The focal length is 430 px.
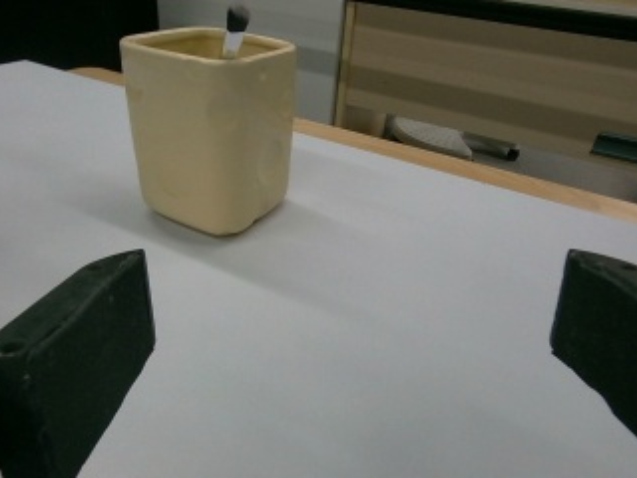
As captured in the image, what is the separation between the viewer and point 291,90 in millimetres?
266

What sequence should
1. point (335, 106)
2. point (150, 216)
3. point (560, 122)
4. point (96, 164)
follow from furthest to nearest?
point (335, 106) → point (560, 122) → point (96, 164) → point (150, 216)

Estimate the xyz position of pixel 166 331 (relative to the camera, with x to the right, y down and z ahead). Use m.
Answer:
(-0.074, 0.045, 0.209)

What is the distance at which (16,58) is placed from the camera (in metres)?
1.085

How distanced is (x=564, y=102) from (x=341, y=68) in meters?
0.687

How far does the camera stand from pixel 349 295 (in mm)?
243

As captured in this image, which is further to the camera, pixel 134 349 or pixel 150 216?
pixel 150 216

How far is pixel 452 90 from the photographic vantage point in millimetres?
1352

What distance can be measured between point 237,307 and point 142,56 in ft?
0.464

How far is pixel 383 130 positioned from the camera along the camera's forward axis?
2083 mm

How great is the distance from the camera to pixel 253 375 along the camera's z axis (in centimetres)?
19.3

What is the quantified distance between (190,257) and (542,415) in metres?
0.199

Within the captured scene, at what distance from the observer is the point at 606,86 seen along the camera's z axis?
3.816ft

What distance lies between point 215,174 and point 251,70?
0.196 feet

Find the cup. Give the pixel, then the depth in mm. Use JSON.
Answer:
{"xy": [208, 126], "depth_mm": 228}

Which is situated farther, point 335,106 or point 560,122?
point 335,106

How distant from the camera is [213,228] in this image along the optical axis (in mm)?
267

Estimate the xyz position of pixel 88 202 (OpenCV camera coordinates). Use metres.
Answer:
(-0.162, -0.026, 0.301)
